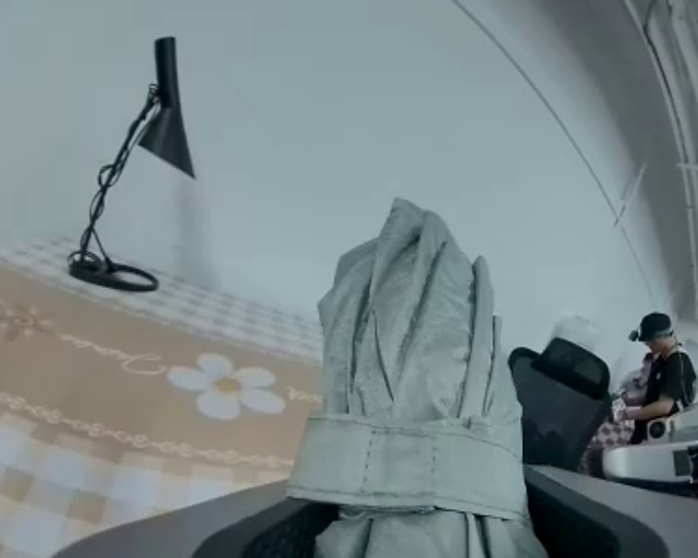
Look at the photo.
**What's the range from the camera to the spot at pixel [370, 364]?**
97 millimeters

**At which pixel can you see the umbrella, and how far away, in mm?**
[417, 407], 86 millimeters

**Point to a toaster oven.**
not found

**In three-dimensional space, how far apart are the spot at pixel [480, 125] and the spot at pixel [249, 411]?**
1255 millimeters

